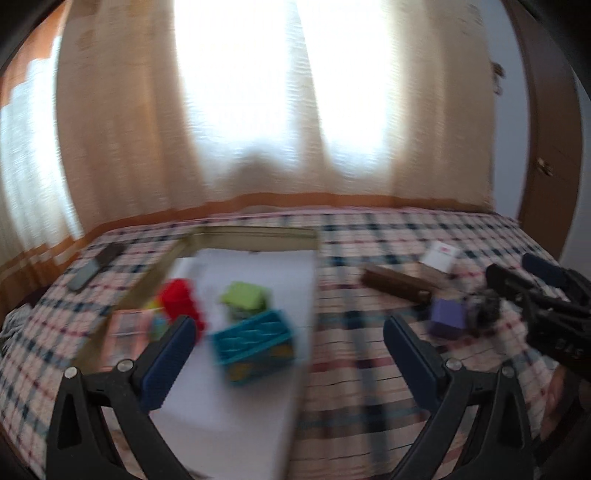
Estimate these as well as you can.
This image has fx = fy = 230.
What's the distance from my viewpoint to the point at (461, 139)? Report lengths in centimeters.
about 36.0 centimeters

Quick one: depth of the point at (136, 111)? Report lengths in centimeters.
about 33.2 centimeters

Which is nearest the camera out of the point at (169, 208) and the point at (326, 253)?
the point at (326, 253)

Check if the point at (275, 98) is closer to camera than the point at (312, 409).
no

